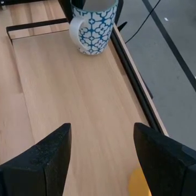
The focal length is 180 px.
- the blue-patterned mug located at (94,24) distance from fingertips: 0.230 metres.
